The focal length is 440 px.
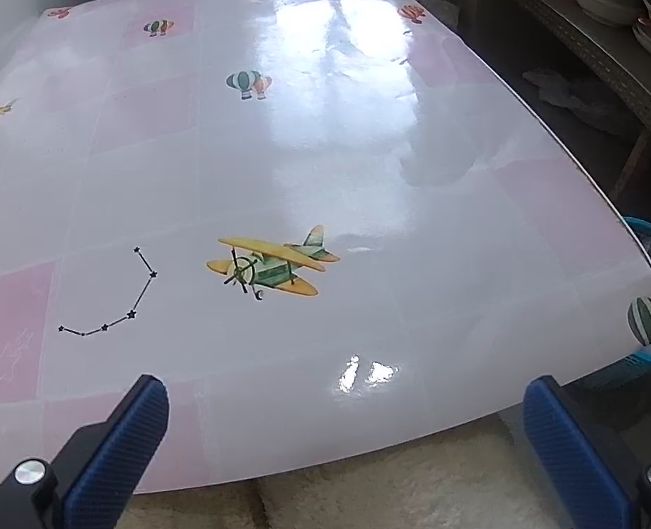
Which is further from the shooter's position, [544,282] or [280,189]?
[280,189]

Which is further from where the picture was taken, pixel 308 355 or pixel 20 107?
pixel 20 107

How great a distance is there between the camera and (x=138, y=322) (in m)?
0.221

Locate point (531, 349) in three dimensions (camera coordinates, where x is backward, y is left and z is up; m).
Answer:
(-0.201, -0.103, -0.043)

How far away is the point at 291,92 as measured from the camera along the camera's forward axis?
34.2 cm

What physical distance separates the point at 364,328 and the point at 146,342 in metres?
0.113

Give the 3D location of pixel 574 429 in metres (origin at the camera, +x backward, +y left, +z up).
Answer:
(-0.079, -0.053, -0.036)

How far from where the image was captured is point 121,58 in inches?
16.29

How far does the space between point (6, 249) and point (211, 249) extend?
0.168 meters

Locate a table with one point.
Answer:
[268, 180]

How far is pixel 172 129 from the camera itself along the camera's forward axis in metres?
0.324

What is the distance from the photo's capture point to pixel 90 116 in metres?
0.348

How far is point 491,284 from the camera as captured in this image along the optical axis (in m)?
0.223

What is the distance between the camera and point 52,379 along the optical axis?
0.660ft

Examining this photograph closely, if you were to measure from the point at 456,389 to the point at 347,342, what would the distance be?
0.057m

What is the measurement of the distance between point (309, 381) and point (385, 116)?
0.686 feet

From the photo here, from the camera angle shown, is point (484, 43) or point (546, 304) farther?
point (484, 43)

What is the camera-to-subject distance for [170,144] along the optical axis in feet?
1.021
